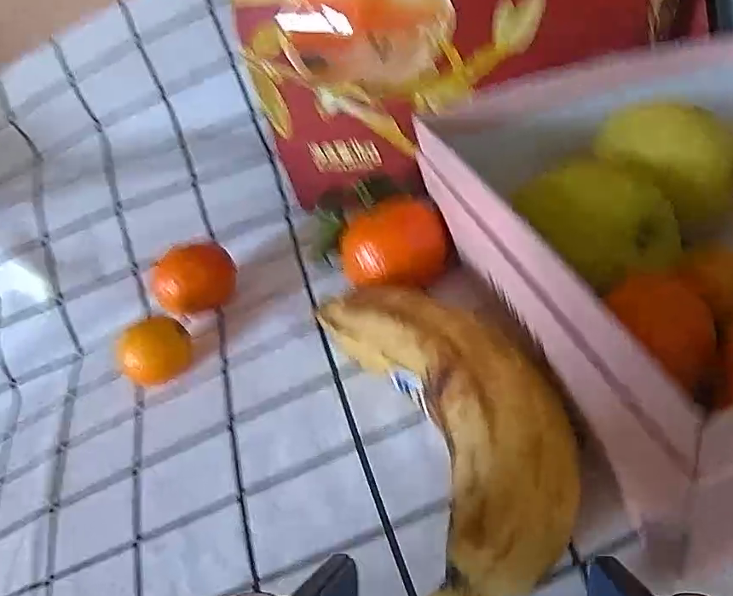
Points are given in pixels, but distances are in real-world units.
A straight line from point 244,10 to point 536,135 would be 163mm long.
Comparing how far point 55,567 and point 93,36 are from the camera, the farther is point 93,36.
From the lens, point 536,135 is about 269mm away.
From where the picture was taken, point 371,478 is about 206mm away.
